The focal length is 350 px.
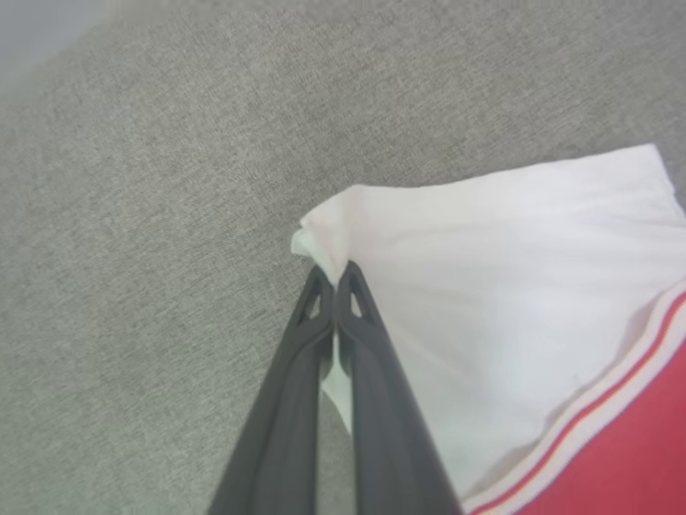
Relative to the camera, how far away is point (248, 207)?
0.417 feet

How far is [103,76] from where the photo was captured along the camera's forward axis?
0.14 m

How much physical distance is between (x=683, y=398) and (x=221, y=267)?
0.570 feet

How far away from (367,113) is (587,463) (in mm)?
151

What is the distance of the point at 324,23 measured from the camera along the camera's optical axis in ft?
0.41

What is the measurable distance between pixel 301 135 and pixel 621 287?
0.13 meters

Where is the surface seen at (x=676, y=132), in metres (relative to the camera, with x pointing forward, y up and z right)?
(0.115, 0.044, 0.119)

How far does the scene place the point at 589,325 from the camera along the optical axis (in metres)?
0.13

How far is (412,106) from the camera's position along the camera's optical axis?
122 millimetres

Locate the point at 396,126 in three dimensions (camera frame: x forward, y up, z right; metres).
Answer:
(0.123, 0.047, 0.019)

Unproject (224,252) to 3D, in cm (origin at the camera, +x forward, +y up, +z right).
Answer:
(12.8, 0.2, -4.3)

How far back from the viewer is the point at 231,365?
128 millimetres

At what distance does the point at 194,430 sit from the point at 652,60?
0.21 m

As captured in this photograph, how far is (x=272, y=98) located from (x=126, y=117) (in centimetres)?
5.9

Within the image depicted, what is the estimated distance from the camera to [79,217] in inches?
5.26

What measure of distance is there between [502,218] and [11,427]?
207 millimetres

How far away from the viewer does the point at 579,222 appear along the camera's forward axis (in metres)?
0.12

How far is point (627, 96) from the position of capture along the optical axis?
0.12 meters
